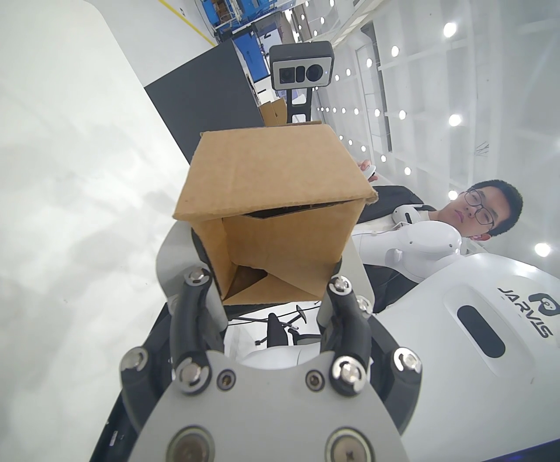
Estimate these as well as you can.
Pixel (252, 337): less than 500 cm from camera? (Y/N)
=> Y
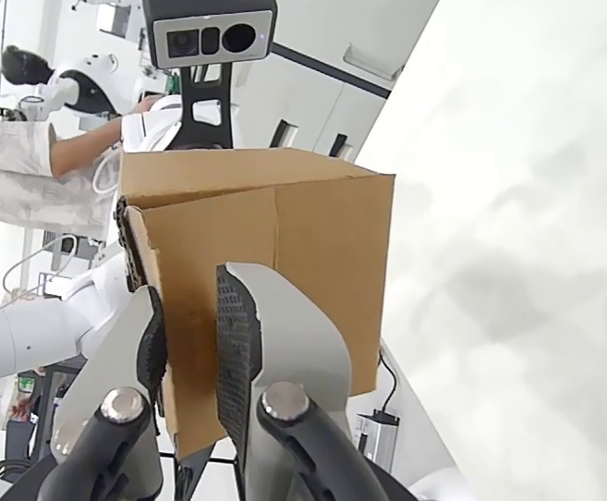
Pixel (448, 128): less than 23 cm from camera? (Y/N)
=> N
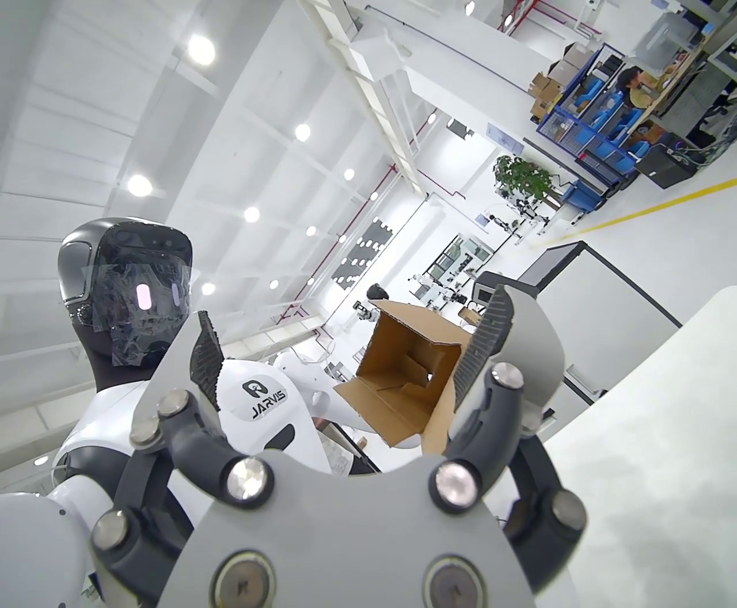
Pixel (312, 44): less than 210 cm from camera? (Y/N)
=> N
